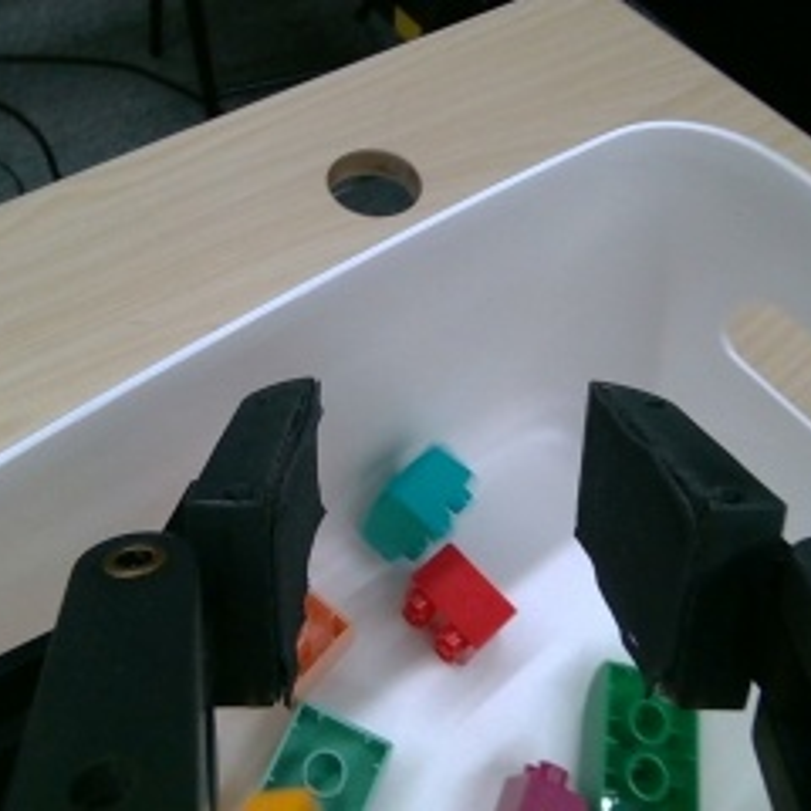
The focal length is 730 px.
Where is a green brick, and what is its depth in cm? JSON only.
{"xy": [640, 738], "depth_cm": 22.7}
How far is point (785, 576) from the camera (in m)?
0.07
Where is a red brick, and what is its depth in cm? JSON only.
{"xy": [457, 599], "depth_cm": 23.8}
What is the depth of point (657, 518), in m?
0.08
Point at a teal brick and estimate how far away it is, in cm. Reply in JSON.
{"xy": [420, 501], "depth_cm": 24.7}
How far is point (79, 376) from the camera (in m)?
0.30
